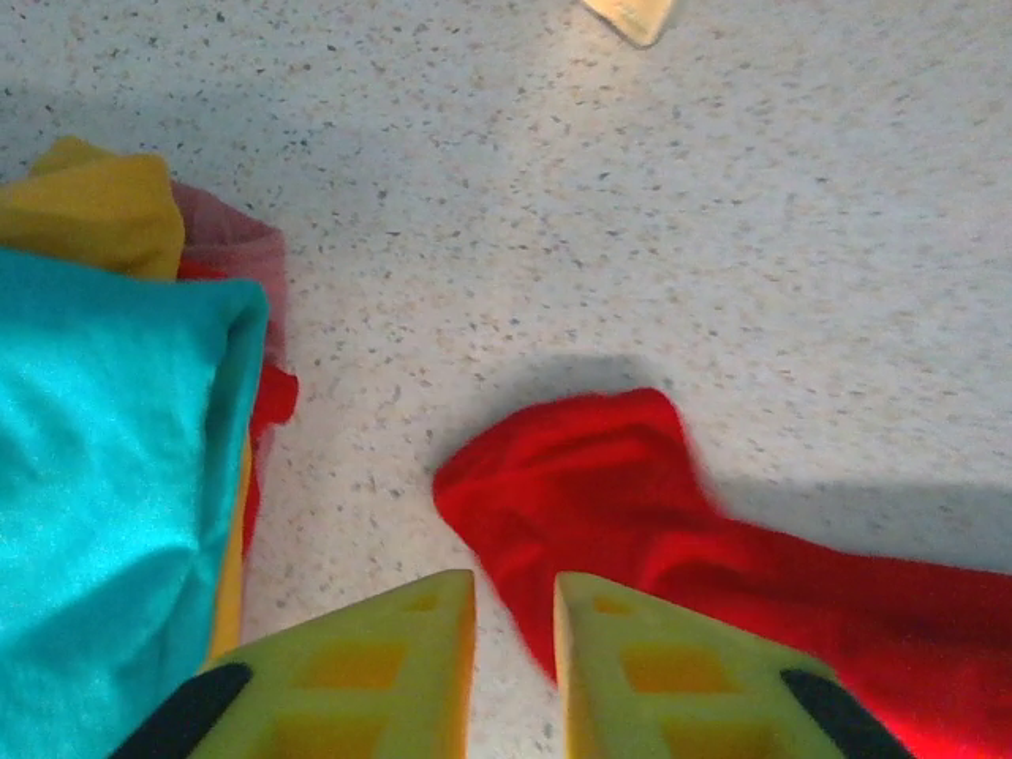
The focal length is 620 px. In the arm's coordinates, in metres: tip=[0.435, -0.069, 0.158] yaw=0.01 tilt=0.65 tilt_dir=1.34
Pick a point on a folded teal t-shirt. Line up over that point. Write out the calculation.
Folded teal t-shirt: pixel (111, 490)
Where the gripper would land: (448, 527)
Gap right in the image ≈ -0.079 m
Gap up in the image ≈ 0.015 m
Image right, in the arm's axes = (cos(yaw), sin(yaw)) = (cos(0.01), sin(0.01)) = (1.000, 0.010)
Image up, in the arm's axes = (-sin(yaw), cos(yaw)) = (-0.010, 1.000)
Move = gap right × image right + gap up × image up = -0.079 × (1.000, 0.010) + 0.015 × (-0.010, 1.000) = (-0.079, 0.014) m
Target = tip + move = (0.435, -0.069) + (-0.079, 0.014) = (0.356, -0.055) m
Distance to move = √((-0.079)² + 0.014²) = 0.080 m
Lined up already (within 0.02 m)? 0.080 ≥ 0.02, so no
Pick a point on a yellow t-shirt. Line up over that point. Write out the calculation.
Yellow t-shirt: pixel (95, 214)
Where the gripper would land: (448, 527)
Gap right in the image ≈ -0.096 m
Gap up in the image ≈ 0.083 m
Image right, in the arm's axes = (cos(yaw), sin(yaw)) = (cos(0.01), sin(0.01)) = (1.000, 0.010)
Image up, in the arm's axes = (-sin(yaw), cos(yaw)) = (-0.010, 1.000)
Move = gap right × image right + gap up × image up = -0.096 × (1.000, 0.010) + 0.083 × (-0.010, 1.000) = (-0.097, 0.082) m
Target = tip + move = (0.435, -0.069) + (-0.097, 0.082) = (0.338, 0.013) m
Distance to move = √((-0.097)² + 0.082²) = 0.127 m
Lined up already (within 0.02 m)? 0.127 ≥ 0.02, so no
